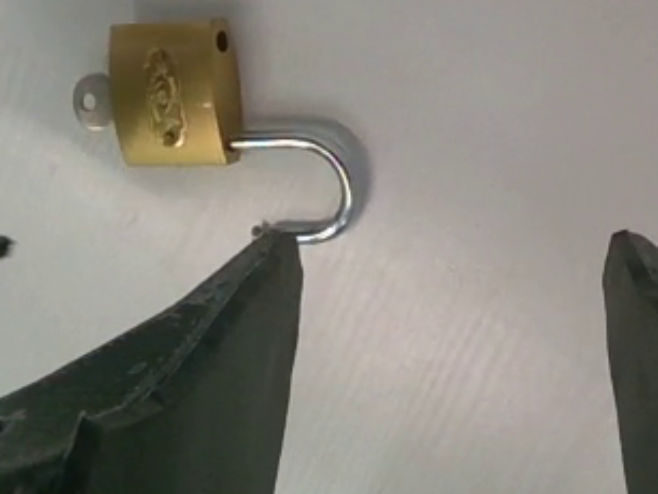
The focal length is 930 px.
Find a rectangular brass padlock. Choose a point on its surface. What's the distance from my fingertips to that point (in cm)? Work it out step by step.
Where the fingertips would meet: at (453, 249), depth ≈ 14.9 cm
Rectangular brass padlock: at (173, 69), depth ≈ 29.5 cm
Forward = object depth − fingertip depth = 29.5 − 14.9 = 14.6 cm
Right of the fingertips ≈ -9.1 cm
Down from the fingertips ≈ -4.1 cm
Straight-line distance = √(forward² + right² + down²) = √(14.6² + (-9.1)² + (-4.1)²) = 17.7 cm
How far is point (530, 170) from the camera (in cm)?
28.4
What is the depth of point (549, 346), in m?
0.29
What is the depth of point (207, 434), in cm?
9.3
